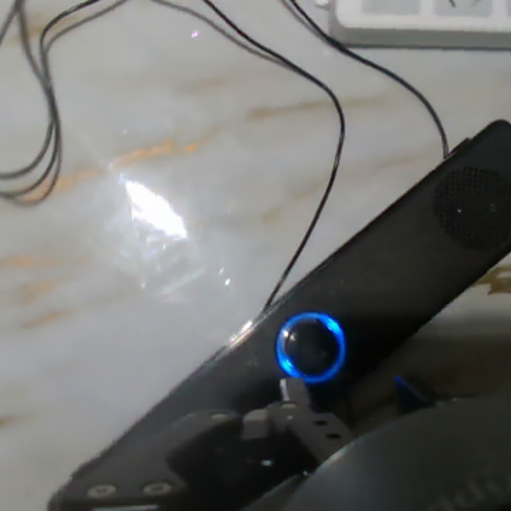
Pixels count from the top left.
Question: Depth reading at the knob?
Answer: 13.1 inches

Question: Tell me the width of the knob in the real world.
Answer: 1.4 inches

